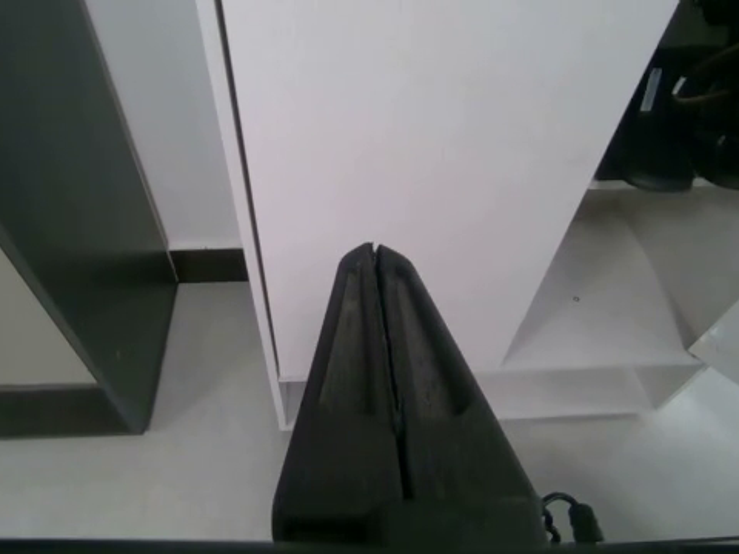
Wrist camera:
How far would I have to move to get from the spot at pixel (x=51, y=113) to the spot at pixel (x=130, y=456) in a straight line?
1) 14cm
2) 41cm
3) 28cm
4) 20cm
2
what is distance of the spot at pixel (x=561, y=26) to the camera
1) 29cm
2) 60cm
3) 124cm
1
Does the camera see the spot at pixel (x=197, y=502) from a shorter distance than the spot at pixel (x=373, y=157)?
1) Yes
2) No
2
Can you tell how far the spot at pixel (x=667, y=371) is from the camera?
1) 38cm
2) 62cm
2
